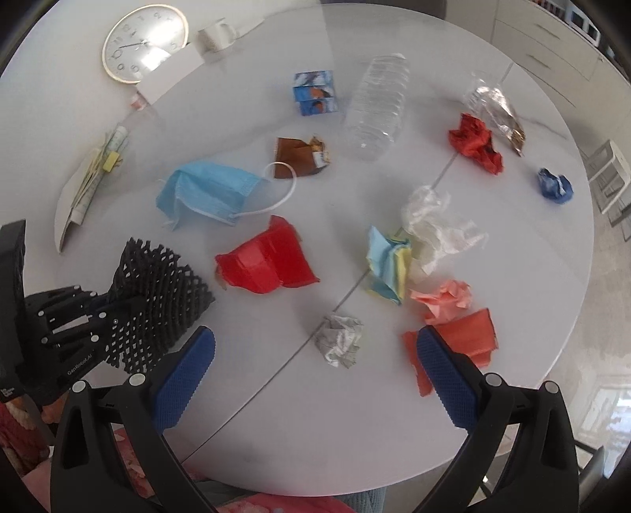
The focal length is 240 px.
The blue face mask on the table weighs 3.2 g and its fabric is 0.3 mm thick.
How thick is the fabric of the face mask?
The mask's fabric is 0.3 mm thick.
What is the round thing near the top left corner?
A clock
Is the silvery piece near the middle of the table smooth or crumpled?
Crumpled
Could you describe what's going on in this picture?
A pale round table is scattered with litter-like items, including crumpled paper and wrappers, a face mask and a clear plastic bottle. Black robotic grippers reach in from the left and bottom edges, one of them next to a black bumpy net. A person in reddish clothing is partly visible at the bottom, with pale cabinets in the background at the upper right.
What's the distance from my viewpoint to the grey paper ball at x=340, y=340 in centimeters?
17.5
